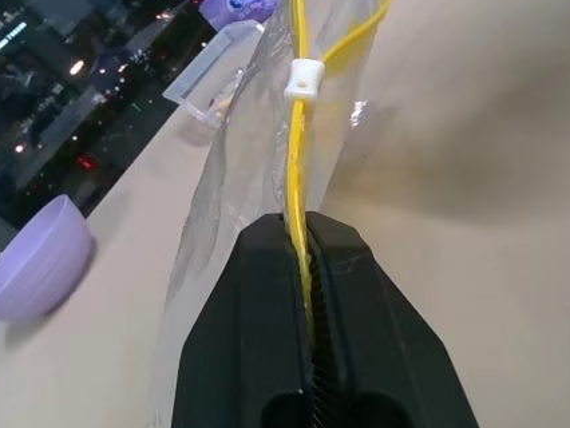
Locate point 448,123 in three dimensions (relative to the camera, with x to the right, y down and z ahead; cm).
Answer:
(7.4, -4.1, 24.7)

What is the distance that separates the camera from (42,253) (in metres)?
0.44

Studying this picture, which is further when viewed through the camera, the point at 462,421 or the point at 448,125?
the point at 448,125

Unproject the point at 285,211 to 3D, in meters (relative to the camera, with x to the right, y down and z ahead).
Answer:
(0.000, 0.000, 0.091)

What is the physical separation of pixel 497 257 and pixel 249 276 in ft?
0.43

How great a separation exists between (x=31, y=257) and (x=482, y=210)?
1.198 feet

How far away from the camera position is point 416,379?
64mm

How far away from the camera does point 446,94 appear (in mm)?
264

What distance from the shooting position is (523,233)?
183mm

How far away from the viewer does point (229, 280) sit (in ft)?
0.25

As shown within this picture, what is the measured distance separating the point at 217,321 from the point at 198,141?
1.467ft

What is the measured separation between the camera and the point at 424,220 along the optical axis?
218 mm

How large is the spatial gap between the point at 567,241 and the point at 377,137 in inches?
4.99

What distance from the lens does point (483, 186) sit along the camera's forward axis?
208 millimetres

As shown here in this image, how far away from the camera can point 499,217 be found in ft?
0.64

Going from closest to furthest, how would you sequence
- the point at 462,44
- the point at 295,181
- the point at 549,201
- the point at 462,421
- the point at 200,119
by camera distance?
the point at 462,421, the point at 295,181, the point at 549,201, the point at 462,44, the point at 200,119

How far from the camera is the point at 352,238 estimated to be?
8.4cm

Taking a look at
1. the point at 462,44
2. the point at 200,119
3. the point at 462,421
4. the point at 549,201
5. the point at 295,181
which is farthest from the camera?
the point at 200,119

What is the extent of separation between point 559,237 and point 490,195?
35 millimetres

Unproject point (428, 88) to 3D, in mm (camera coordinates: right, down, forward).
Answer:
(73, -64, 277)

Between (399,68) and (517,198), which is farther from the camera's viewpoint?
(399,68)

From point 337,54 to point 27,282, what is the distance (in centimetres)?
40.1

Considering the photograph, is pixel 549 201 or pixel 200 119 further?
pixel 200 119
